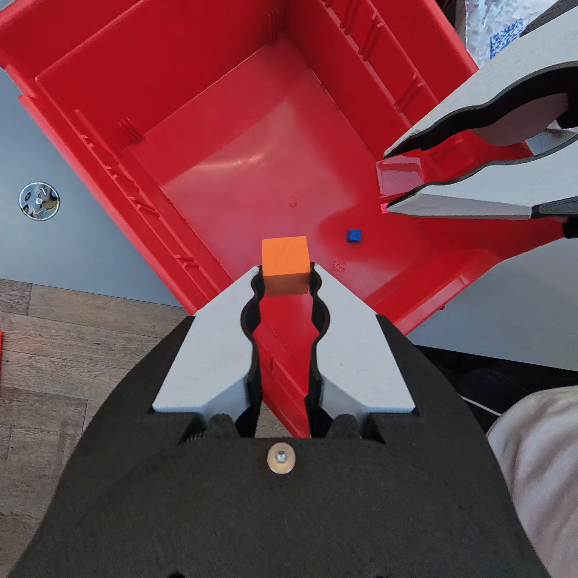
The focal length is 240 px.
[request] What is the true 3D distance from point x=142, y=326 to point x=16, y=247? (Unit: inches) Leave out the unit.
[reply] 38.2
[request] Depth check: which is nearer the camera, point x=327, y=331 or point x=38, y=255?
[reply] point x=327, y=331
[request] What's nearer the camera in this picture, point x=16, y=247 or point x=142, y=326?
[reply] point x=16, y=247
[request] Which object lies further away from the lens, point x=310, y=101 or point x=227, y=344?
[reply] point x=310, y=101
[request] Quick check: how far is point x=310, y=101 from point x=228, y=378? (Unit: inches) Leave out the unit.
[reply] 10.3
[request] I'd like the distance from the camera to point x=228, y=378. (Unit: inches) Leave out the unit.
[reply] 2.8
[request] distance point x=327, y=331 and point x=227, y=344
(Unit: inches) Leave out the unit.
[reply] 1.4
